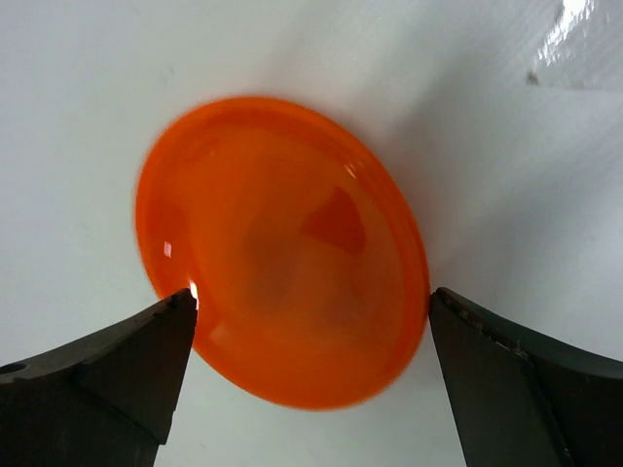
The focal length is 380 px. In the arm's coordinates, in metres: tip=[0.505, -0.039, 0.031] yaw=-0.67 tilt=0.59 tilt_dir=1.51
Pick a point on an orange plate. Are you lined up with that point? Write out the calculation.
Orange plate: at (269, 211)
Spot straight below the gripper: (336, 262)
Error right in the picture ≈ -0.032 m
Error up in the picture ≈ 0.022 m
Picture right, in the arm's axes = (cos(yaw), sin(yaw)) = (cos(-0.67), sin(-0.67)) = (0.784, -0.621)
Picture up, in the arm's axes = (-sin(yaw), cos(yaw)) = (0.621, 0.784)
Move = error right × picture right + error up × picture up = -0.032 × (0.784, -0.621) + 0.022 × (0.621, 0.784) = (-0.011, 0.037) m
Target = tip + move = (0.505, -0.039) + (-0.011, 0.037) = (0.494, -0.002) m
Length of the move = √((-0.011)² + 0.037²) = 0.039 m
Lined up (within 0.02 m)? 0.039 ≥ 0.02, so no
